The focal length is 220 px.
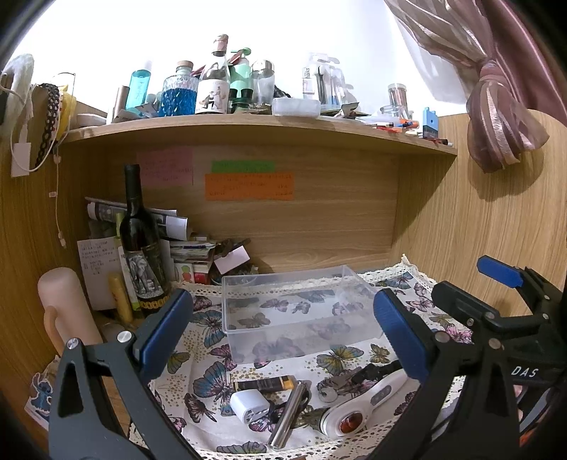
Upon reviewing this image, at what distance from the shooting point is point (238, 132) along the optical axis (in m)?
0.314

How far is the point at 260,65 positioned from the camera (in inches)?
12.89

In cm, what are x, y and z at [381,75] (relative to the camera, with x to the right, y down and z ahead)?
(29.9, -46.8, 49.1)

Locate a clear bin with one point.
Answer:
(302, 314)

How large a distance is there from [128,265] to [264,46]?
58.5cm

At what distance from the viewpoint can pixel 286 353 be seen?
280mm

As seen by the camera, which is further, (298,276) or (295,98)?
(298,276)

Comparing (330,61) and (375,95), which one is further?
(375,95)

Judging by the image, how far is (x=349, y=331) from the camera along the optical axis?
0.298 m

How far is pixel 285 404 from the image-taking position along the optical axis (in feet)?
0.659

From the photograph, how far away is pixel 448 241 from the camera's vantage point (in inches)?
15.37

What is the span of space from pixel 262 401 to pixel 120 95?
1.574 feet

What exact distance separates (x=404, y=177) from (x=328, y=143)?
0.277 metres

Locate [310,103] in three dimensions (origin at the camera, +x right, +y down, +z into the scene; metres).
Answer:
(0.034, -0.161, 0.245)

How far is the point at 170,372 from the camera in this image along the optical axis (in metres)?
0.226

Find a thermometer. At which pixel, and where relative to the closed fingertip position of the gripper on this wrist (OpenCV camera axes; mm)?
(368, 402), offset (99, 169, 47)

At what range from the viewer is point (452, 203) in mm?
374

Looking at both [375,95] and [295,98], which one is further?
[375,95]

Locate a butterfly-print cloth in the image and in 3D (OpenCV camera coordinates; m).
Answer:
(212,329), at (-0.123, 0.173, 0.331)

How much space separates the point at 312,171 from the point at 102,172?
512mm
